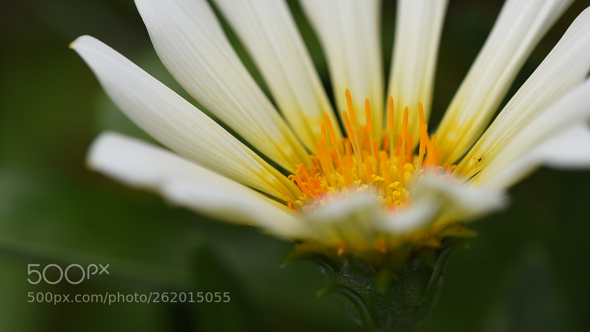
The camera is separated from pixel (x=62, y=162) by 16cm.
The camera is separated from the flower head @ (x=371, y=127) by 12cm.
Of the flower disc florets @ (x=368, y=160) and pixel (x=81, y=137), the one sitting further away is pixel (x=81, y=137).
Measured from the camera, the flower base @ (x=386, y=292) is 10cm away.
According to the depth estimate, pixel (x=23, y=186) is 13cm from the camera.
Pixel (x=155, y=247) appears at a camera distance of 13cm.
